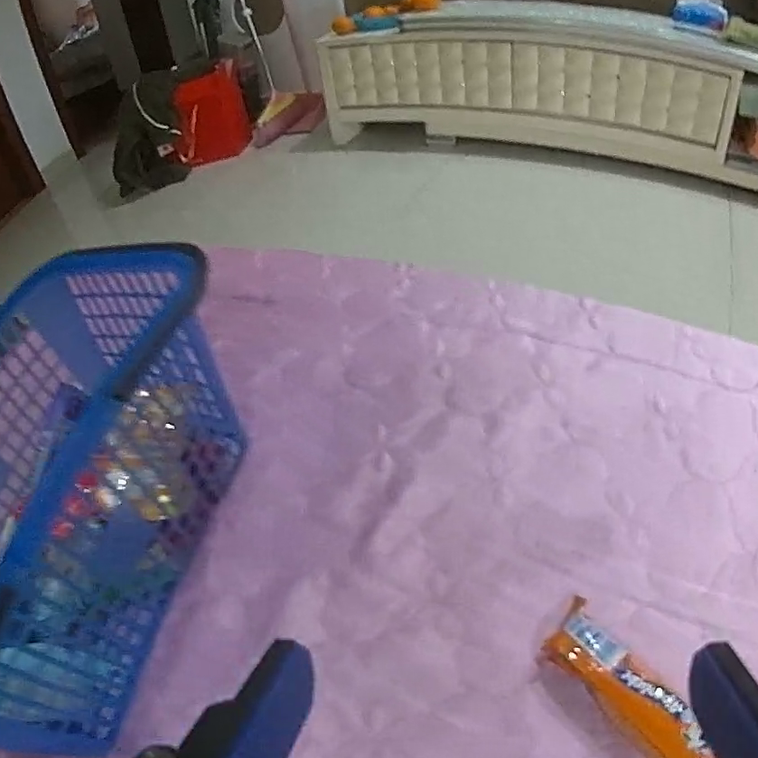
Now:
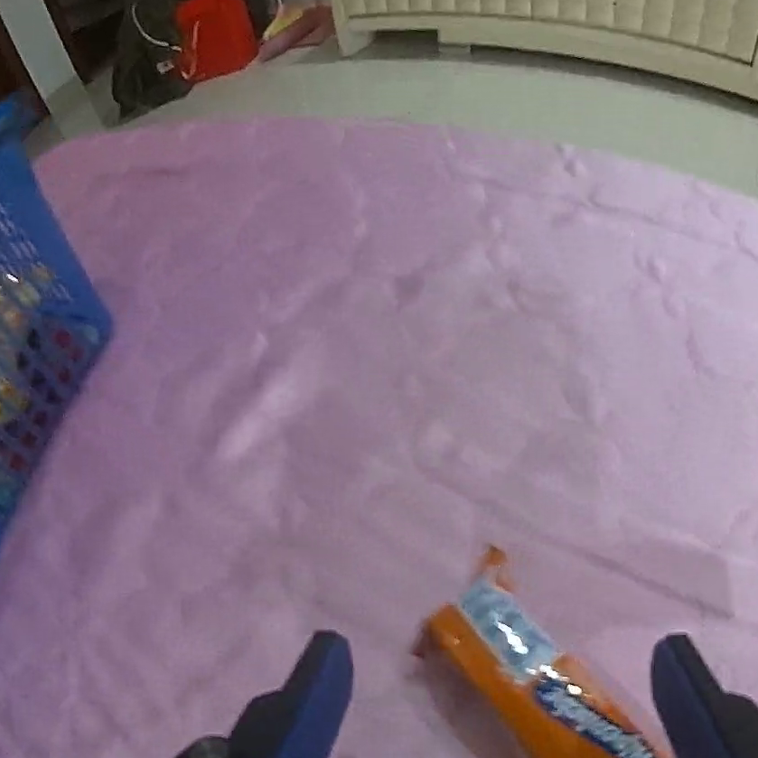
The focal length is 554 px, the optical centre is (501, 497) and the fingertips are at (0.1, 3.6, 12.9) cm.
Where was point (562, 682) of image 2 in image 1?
[629, 667]
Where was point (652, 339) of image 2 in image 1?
[659, 456]
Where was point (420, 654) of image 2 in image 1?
[540, 663]
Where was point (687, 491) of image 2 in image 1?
[687, 555]
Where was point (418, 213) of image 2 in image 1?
[487, 361]
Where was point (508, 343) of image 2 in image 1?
[566, 464]
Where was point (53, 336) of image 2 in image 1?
[213, 449]
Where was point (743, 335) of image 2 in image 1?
[718, 448]
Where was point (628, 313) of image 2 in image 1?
[642, 439]
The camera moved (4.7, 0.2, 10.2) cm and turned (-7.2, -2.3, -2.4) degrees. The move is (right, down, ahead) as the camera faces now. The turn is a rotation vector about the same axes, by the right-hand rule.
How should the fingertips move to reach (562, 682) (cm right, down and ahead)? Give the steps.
In image 1: (629, 667)
Lens distortion: too large to triangulate
Depth by eye ≈ 13.0 cm
Right of the camera ≈ 1.5 cm
Down from the camera ≈ 4.5 cm
From the fingertips = (right, down, depth) - fingertips = (1.5, 4.5, 13.0) - (0.1, 3.6, 12.9) = (1.4, 0.9, 0.1) cm
Would closing now pinch that exact spot? yes
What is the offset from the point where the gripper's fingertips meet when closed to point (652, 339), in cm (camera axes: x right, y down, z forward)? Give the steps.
In image 1: (659, 456)
Lens distortion: too large to triangulate
Depth by eye ≈ 19.5 cm
Right of the camera ≈ 5.6 cm
Down from the camera ≈ -5.9 cm
From the fingertips = (right, down, depth) - fingertips = (5.6, -5.9, 19.5) - (0.1, 3.6, 12.9) = (5.5, -9.5, 6.6) cm
Would closing now pinch that exact spot? no
